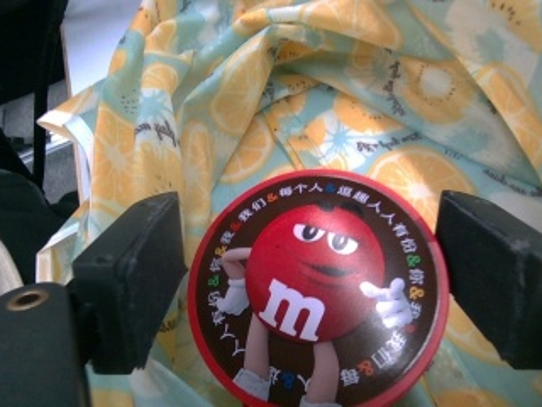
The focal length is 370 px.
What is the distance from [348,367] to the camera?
7.7 centimetres

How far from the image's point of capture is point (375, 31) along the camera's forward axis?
179mm

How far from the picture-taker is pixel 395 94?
0.642ft

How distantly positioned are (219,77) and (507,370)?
170 mm

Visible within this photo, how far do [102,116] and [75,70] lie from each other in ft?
0.557

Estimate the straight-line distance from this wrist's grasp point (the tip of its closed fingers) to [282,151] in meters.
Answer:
0.098

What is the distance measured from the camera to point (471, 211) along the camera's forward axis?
7.9cm

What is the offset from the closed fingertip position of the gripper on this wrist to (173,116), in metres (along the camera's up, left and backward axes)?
(0.041, 0.052, -0.037)

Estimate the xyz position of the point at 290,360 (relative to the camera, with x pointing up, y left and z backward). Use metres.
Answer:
(-0.034, -0.004, -0.080)

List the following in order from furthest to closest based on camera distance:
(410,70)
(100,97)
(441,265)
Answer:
(410,70), (100,97), (441,265)

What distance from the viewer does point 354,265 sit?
0.284ft

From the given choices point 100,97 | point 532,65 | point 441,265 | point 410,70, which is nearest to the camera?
point 441,265

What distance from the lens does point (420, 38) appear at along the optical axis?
0.175 meters

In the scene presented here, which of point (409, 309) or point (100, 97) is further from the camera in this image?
point (100, 97)

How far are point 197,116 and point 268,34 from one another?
5.3 centimetres

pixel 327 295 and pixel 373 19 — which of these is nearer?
pixel 327 295

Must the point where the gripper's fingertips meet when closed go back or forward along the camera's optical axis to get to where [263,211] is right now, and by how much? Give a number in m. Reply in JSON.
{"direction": "back", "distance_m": 0.023}

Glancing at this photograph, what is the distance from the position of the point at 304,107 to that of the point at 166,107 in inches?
3.71

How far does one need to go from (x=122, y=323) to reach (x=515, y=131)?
153mm

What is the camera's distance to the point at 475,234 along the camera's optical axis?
0.251 feet

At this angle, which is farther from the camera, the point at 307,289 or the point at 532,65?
the point at 532,65

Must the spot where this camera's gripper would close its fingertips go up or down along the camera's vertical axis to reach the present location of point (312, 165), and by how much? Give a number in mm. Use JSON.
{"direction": "up", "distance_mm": 26}

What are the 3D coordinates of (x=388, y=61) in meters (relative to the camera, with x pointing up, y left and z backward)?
(0.076, -0.063, -0.195)

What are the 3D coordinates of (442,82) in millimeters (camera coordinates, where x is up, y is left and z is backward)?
(61, -87, -181)

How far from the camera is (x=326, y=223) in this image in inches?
3.65

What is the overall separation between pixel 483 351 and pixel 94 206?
0.157 metres

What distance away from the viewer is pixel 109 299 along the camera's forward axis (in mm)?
67
